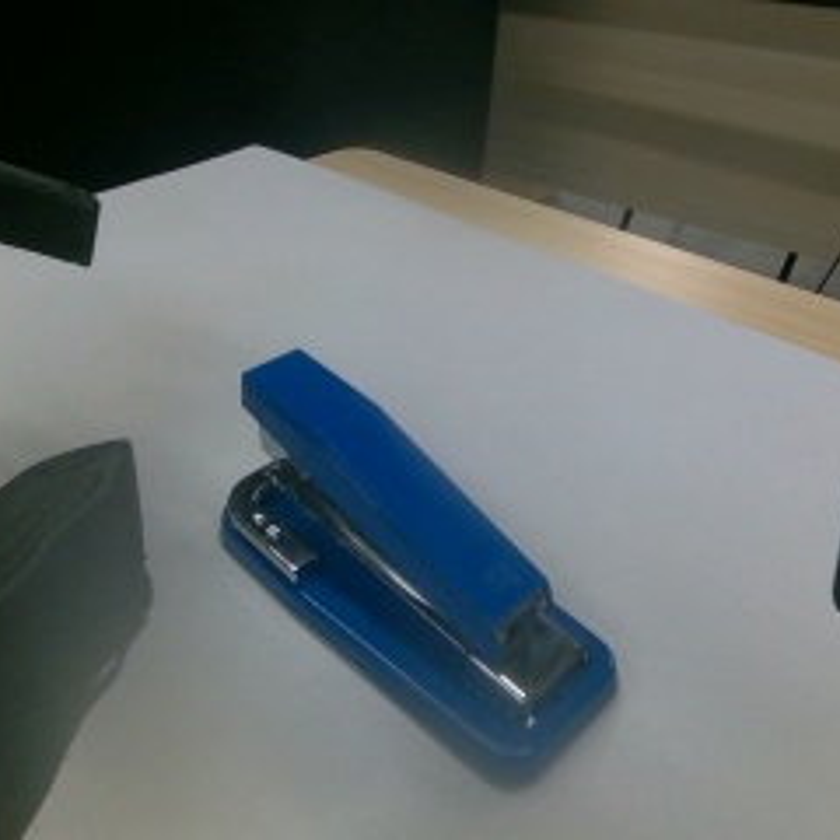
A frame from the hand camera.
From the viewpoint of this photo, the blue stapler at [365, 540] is 22cm away.
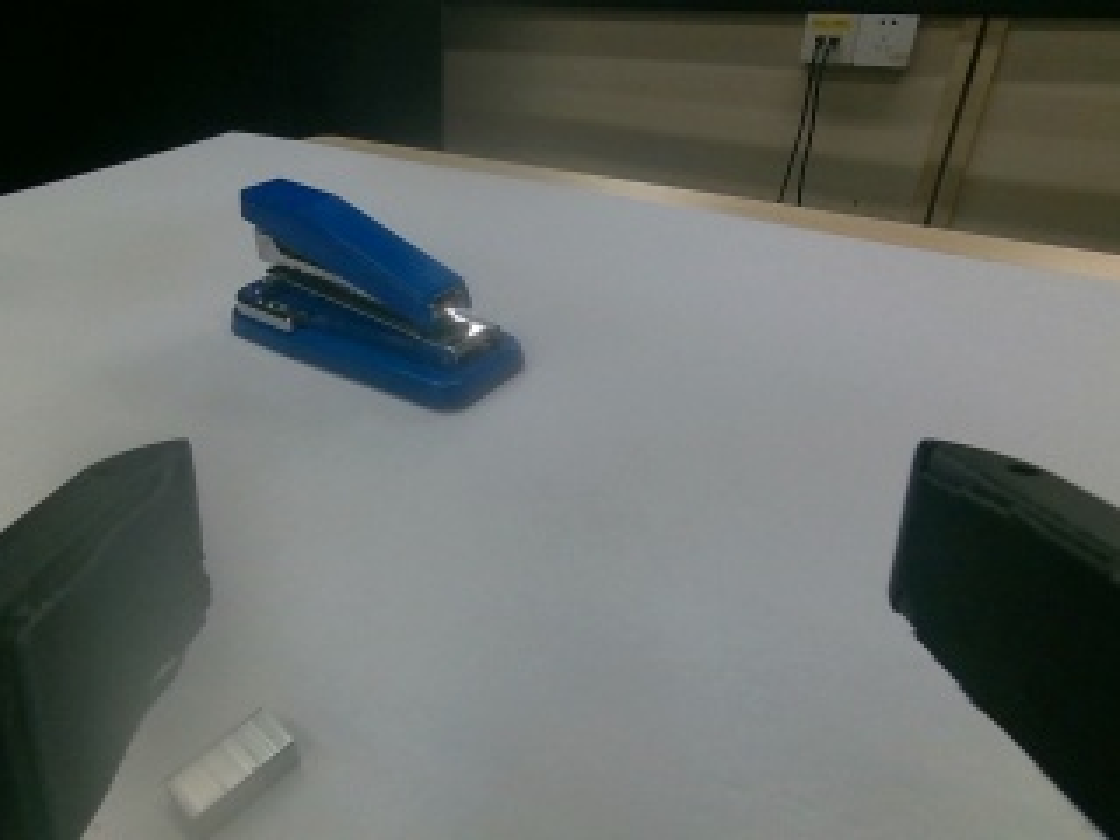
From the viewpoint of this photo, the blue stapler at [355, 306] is 30cm away.
